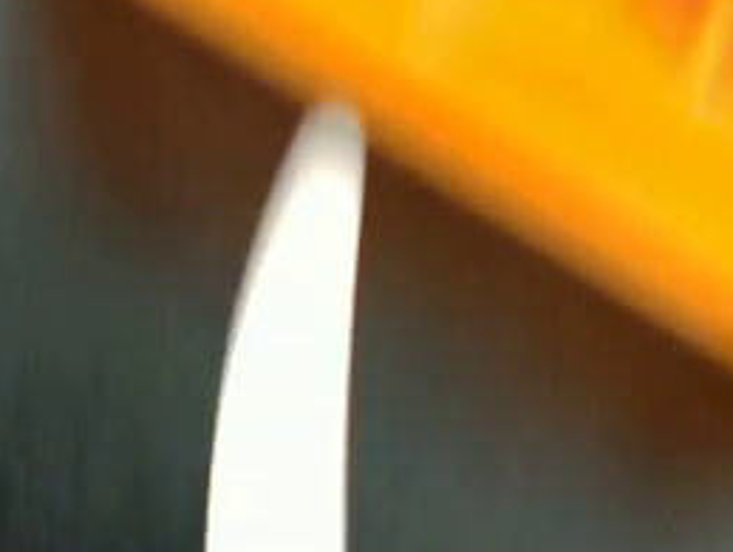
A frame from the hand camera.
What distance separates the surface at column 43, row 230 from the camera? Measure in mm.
302

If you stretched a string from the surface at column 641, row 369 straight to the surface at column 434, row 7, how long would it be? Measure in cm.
7.5

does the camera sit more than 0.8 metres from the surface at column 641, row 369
No.

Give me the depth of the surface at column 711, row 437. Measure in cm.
30.6

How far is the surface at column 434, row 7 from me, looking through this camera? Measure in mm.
289

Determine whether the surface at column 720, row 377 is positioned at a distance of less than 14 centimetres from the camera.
No.

